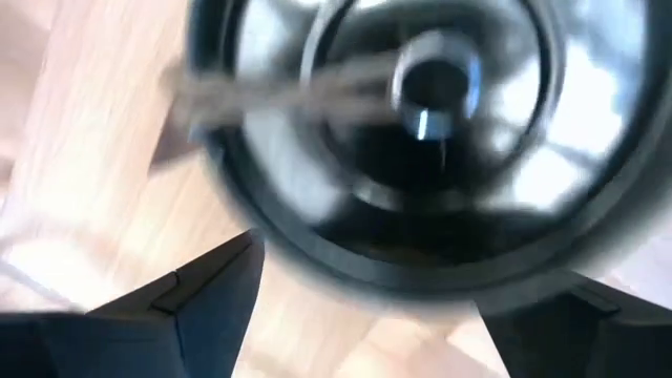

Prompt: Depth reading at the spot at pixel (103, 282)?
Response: 7.3 in.

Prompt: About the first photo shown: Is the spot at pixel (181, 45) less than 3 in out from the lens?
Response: No.

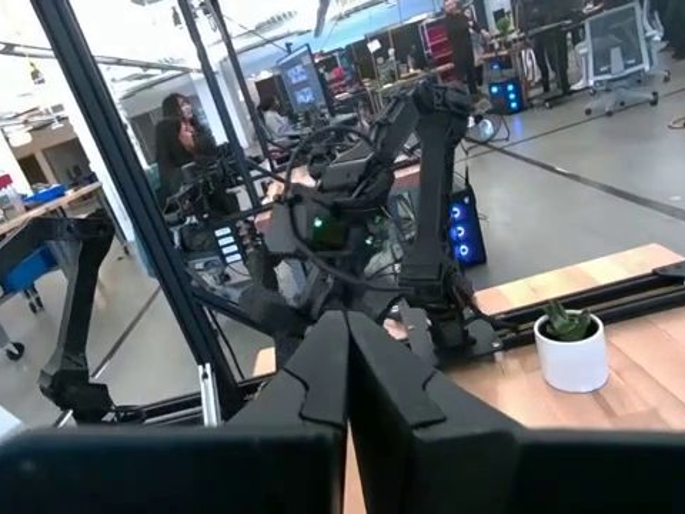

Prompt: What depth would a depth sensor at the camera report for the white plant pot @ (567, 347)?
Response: 22.1 in.

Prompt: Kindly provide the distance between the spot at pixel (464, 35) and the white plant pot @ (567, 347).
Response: 197.6 in.

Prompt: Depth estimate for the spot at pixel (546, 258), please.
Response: 102.3 in.

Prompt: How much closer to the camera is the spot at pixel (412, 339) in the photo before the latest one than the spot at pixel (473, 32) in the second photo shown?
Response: 180.0 in.

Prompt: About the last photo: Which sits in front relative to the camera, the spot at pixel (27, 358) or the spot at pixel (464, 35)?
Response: The spot at pixel (27, 358).

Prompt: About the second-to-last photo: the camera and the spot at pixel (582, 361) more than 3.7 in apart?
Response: No.

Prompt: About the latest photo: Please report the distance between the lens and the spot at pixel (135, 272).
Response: 193.6 in.

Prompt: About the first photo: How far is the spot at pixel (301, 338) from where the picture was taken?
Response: 6.9 in.

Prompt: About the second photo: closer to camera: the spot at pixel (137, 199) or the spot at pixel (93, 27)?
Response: The spot at pixel (137, 199).

